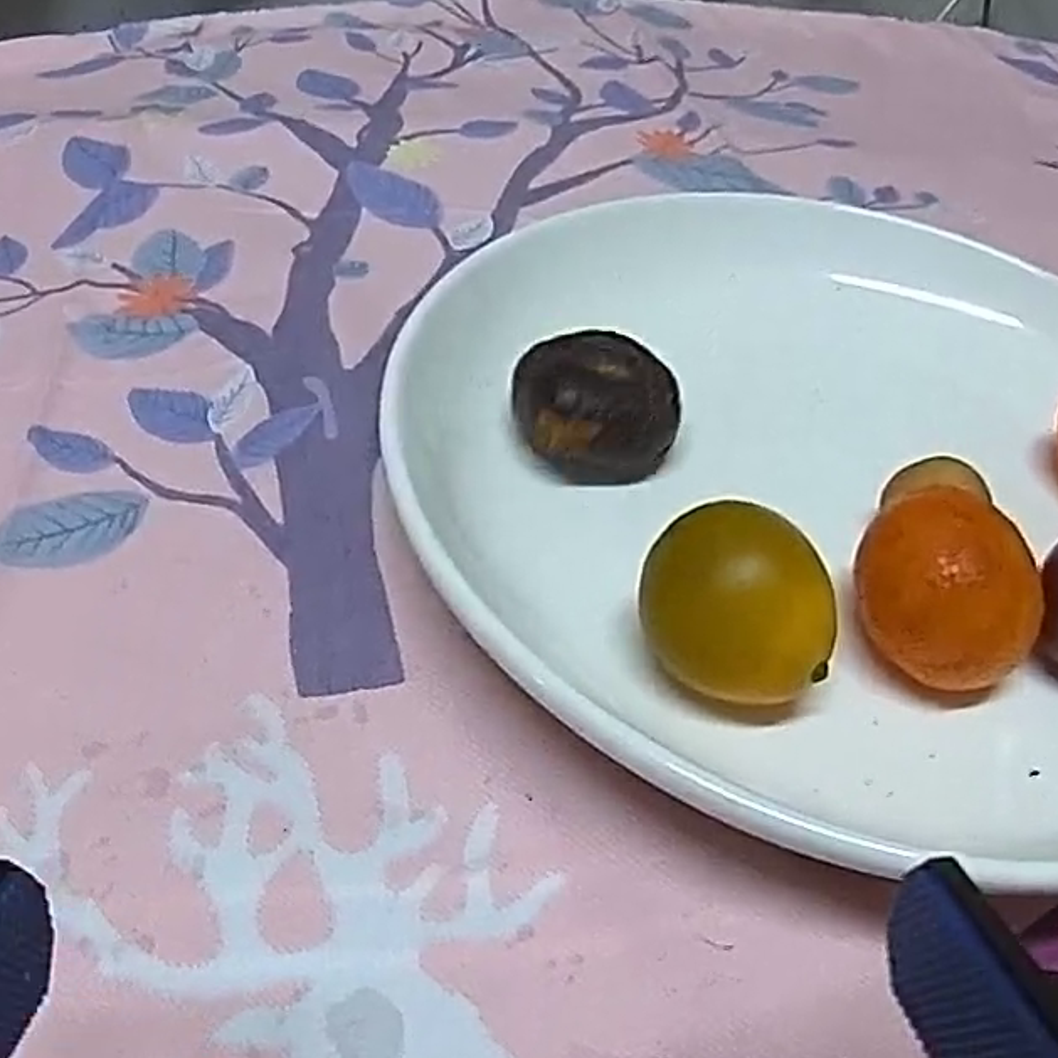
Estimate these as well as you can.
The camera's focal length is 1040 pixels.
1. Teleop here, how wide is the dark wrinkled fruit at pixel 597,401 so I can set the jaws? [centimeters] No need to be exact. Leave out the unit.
4
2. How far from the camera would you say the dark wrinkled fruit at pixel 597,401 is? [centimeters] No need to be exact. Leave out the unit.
24
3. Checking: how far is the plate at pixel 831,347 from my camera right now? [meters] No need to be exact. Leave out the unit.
0.30
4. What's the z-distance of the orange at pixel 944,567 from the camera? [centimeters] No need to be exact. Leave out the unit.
19
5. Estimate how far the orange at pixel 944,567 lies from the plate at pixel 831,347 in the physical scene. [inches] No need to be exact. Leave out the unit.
5
